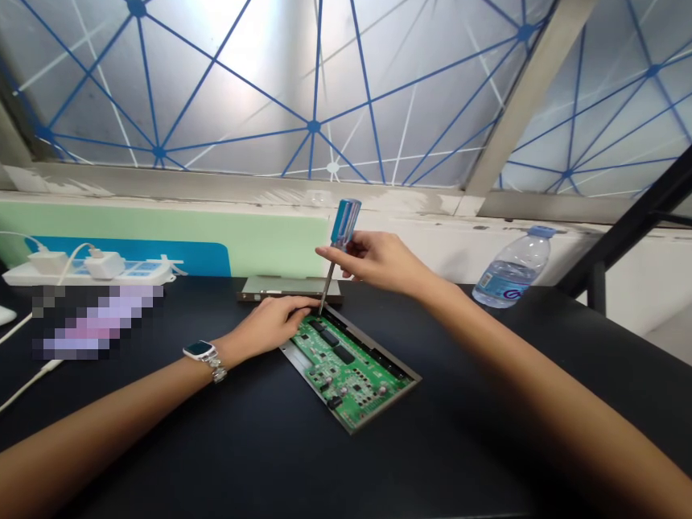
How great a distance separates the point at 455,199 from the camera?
547 mm

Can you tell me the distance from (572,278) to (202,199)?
80.7cm

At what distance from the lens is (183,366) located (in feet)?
0.753

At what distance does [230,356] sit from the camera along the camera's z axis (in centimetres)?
26.0

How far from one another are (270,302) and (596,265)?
26.13 inches

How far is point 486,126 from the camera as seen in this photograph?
1.556 ft

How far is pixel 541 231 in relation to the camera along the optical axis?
43.4cm

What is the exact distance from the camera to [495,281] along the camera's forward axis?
480 millimetres

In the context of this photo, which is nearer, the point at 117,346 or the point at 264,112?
the point at 117,346

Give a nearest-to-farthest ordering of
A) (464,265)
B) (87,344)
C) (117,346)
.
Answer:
(87,344) → (117,346) → (464,265)

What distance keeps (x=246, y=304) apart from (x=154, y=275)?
176mm

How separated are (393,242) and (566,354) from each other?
55.8cm

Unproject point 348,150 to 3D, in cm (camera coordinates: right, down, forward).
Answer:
(0.2, -26.0, 45.4)

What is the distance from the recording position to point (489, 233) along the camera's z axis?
526mm

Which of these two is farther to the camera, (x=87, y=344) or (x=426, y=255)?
(x=426, y=255)

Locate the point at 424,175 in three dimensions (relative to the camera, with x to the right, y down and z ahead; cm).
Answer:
(15.0, -21.9, 51.5)

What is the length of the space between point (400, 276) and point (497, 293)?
1.018ft

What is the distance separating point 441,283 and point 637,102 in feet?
2.231

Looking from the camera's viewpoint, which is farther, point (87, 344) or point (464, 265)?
point (464, 265)

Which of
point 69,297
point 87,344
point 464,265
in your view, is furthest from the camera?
point 464,265

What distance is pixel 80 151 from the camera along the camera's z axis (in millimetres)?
374

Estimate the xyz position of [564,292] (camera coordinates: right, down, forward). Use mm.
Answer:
(474, 96, 621)

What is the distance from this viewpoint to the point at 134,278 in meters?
0.388
